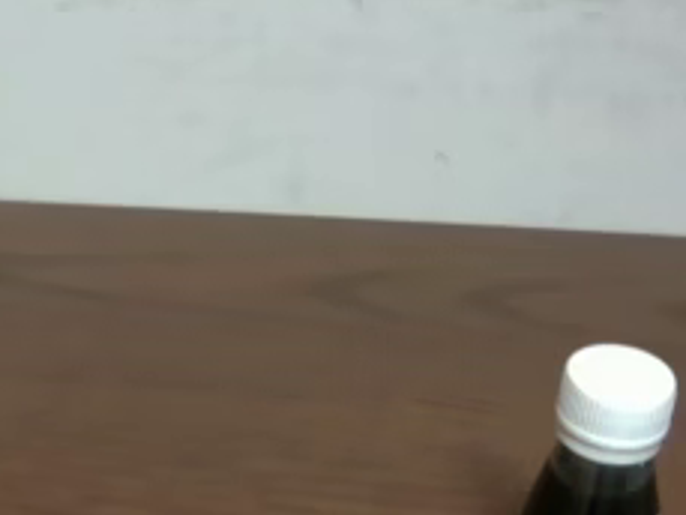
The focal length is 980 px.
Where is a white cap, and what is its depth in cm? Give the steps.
Pixel: (618, 384)
Edges: (602, 463), (627, 349)
Size in the image = sqrt((627 - 602)^2 + (463 - 349)^2) = 117 px
Physical size ≈ 3.2 cm
Distance = focal length * physical size / size in the image = 980 * 3.2 / 117 = 26.8 cm
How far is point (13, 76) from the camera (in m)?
0.581
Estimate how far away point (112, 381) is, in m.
0.457
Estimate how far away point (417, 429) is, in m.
0.427
